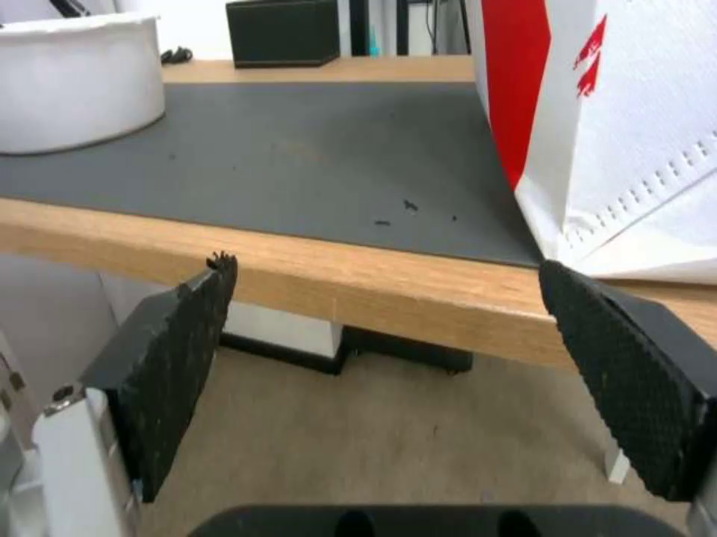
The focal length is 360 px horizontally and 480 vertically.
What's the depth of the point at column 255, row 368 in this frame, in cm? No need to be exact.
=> Its depth is about 141 cm.
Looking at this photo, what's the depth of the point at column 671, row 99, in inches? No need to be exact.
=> The point at column 671, row 99 sits about 6 in away.
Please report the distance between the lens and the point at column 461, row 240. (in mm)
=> Around 229 mm.
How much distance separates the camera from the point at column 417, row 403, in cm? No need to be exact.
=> 126 cm, roughly.
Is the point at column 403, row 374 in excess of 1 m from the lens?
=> yes
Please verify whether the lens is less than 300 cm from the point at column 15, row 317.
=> yes
